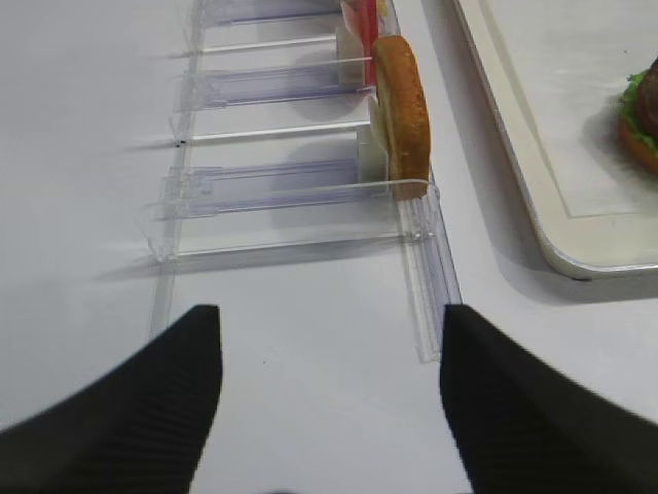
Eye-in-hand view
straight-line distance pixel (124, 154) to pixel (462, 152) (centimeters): 24.6
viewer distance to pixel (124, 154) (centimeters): 37.7
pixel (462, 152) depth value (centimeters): 34.9
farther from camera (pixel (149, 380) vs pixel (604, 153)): pixel (604, 153)
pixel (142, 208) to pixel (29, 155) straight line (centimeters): 11.4
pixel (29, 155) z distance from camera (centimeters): 38.7
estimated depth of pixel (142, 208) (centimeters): 34.9
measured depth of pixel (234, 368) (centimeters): 27.8
